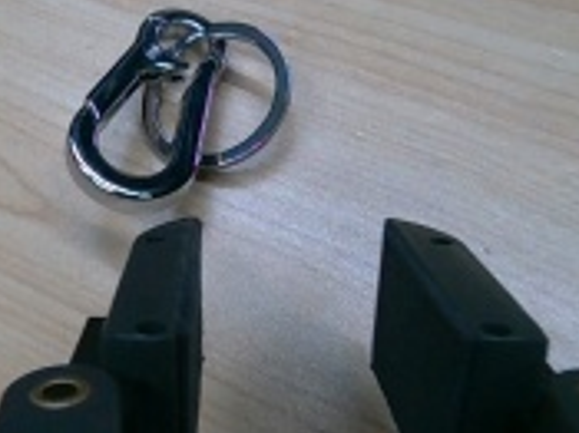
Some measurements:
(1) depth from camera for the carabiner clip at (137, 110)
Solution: 15 cm
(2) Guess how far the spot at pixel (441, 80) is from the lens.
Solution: 15 cm
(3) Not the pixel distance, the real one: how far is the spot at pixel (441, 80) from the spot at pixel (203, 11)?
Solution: 5 cm
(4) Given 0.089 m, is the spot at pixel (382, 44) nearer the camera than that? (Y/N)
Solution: N
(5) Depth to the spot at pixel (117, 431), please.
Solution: 6 cm
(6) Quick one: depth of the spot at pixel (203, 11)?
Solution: 16 cm
